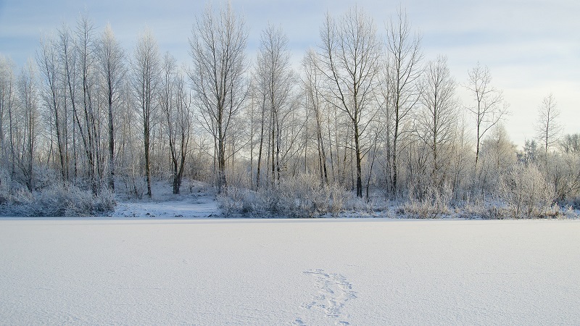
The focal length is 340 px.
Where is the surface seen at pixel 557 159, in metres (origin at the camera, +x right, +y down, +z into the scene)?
(17.34, -0.26, 22.02)

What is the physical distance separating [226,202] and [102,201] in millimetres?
5614

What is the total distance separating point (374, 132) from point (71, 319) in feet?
66.7

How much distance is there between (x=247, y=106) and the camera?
84.3ft

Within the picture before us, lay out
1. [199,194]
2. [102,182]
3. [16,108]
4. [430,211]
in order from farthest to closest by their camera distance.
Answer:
[16,108] → [199,194] → [102,182] → [430,211]

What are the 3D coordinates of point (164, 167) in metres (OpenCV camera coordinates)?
(-11.58, 0.43, 31.33)

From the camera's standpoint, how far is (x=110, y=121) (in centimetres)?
2138

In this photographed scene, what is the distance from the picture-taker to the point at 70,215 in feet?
47.5

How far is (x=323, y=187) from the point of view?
15.7 meters

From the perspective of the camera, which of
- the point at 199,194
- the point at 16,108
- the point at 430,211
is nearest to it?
the point at 430,211

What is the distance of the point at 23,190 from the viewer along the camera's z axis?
1691 cm

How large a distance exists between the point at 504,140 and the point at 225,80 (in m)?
30.7

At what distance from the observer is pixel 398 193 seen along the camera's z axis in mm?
21703

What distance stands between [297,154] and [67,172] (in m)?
18.3

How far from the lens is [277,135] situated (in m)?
24.2

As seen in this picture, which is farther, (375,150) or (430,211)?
(375,150)

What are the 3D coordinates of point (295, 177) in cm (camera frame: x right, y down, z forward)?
(26, 70, 1603)

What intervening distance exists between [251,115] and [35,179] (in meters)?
16.5

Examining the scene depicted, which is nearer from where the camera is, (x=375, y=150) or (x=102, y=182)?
(x=102, y=182)

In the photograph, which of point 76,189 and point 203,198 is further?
point 203,198

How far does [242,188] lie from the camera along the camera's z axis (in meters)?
18.5

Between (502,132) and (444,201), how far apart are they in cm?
2547

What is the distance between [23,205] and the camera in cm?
1557
